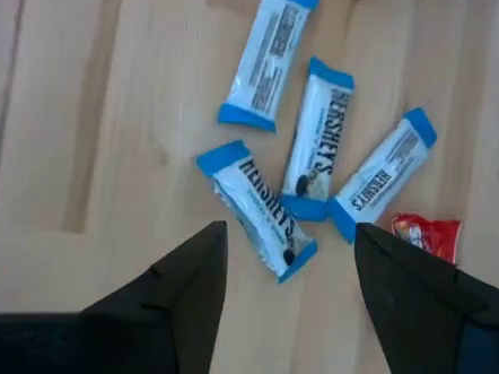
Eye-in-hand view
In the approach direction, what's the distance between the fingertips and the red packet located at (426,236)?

114 millimetres

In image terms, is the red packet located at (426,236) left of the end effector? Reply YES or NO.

NO

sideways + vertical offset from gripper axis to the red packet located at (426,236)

right 99 millimetres and down 65 millimetres

